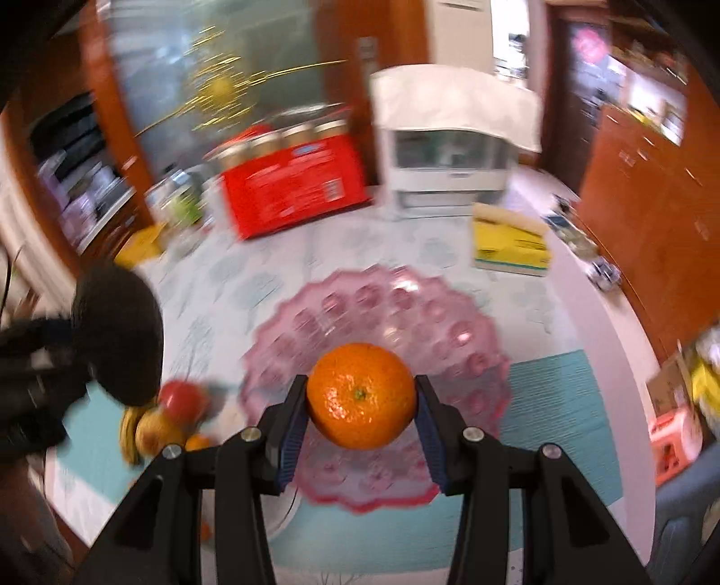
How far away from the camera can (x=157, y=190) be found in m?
0.580

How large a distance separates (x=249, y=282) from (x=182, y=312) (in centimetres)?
14.3

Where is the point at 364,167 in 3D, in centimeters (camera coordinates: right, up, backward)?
(0.9, 34.0, -59.6)

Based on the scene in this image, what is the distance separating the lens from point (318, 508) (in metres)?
0.231

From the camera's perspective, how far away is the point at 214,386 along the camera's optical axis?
33.4 cm

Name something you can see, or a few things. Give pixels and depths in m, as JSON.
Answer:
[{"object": "pink bowl", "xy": [450, 324], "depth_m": 0.308}, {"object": "orange", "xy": [361, 396], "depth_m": 0.092}]

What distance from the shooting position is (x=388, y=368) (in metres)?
0.101

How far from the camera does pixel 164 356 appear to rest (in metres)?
0.373

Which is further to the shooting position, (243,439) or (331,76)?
(331,76)

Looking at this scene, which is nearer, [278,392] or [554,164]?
[278,392]

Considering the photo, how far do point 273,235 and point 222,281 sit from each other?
0.148 metres

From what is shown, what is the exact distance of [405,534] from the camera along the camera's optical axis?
0.205 metres

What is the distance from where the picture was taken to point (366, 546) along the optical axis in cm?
20.0

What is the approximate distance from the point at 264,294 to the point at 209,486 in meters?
0.400

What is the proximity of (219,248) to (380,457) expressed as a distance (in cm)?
53.1

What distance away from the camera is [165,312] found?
43.9cm

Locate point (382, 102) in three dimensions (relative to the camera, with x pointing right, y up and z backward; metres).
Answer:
(0.032, 0.314, -0.329)

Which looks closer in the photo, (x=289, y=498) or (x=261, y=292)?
(x=289, y=498)
